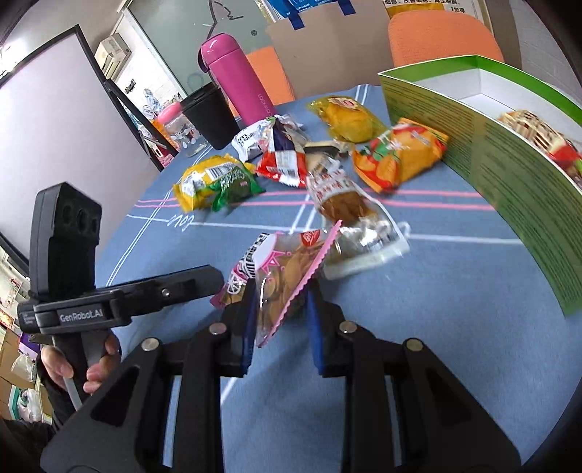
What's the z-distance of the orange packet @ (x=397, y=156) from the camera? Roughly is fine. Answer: about 0.15 m
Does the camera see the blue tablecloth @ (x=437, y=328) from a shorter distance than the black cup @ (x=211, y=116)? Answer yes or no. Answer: yes
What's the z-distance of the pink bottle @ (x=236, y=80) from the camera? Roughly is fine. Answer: about 0.30 m
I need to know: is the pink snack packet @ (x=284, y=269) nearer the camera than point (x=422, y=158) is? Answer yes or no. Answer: yes
